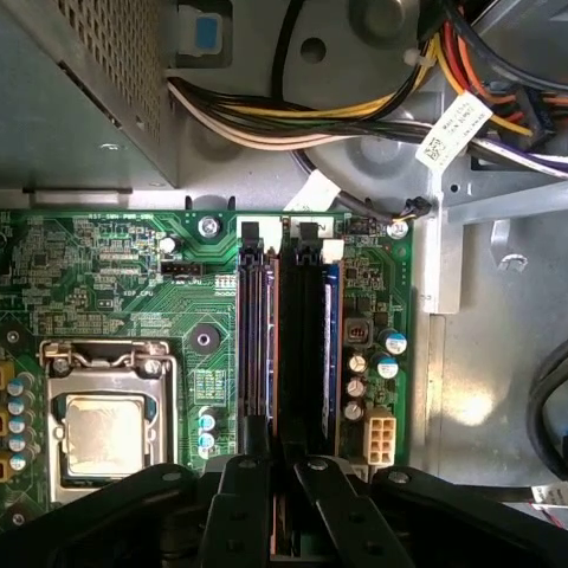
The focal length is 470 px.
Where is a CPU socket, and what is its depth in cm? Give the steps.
Position in the image: (110, 387)
Edge pixels: (48, 422), (175, 413)
Size in pixels = sqrt((175 - 48)**2 + (422 - 413)**2) = 127 px
True size ~ 4.9 cm
Depth = focal length * true size / size in pixels = 470 * 4.9 / 127 = 18.1 cm
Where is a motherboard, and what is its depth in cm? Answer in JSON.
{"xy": [50, 354], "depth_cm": 18.0}
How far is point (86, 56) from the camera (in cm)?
7.4
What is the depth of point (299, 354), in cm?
16.3
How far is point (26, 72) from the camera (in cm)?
6.5
